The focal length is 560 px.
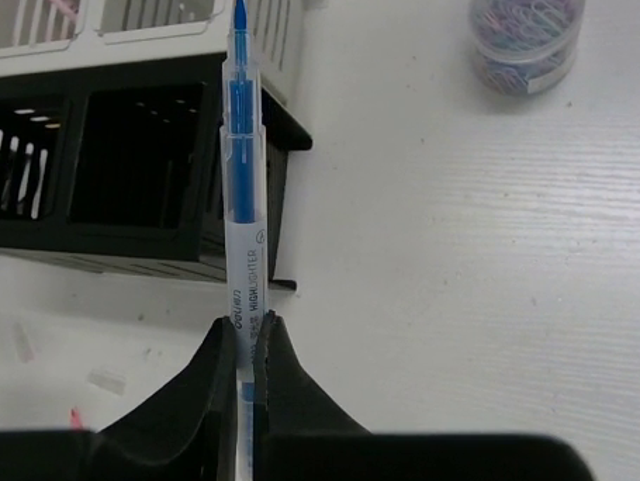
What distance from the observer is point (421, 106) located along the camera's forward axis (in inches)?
14.72

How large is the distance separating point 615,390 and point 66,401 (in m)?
0.379

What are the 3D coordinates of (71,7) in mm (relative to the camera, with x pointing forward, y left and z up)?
(367, 169, 158)

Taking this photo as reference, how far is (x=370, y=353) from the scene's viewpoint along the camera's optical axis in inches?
13.91

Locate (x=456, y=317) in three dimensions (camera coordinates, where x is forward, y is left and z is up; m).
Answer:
(0.341, -0.082, -0.046)

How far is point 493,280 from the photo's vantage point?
33.9 cm

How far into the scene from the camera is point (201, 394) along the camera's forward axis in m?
0.089

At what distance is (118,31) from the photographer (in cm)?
32.1

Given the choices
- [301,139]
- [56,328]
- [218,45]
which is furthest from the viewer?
[56,328]

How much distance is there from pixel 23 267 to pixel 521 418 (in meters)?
0.405

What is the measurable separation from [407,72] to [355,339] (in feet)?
0.595

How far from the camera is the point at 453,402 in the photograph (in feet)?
1.090

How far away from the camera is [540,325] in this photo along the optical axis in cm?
32.6

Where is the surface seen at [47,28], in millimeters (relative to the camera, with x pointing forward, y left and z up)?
(369, 187, 146)

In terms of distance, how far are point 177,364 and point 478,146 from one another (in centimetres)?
25.4

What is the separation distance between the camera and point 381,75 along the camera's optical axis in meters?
0.387

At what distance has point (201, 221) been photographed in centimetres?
26.0

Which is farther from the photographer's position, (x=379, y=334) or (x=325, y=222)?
(x=325, y=222)

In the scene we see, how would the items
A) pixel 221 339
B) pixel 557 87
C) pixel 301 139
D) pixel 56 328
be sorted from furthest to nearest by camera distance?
1. pixel 56 328
2. pixel 301 139
3. pixel 557 87
4. pixel 221 339

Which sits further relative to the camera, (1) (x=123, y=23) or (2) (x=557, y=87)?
(2) (x=557, y=87)

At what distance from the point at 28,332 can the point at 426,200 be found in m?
0.340

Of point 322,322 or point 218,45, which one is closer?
point 218,45

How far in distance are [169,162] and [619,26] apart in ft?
0.957
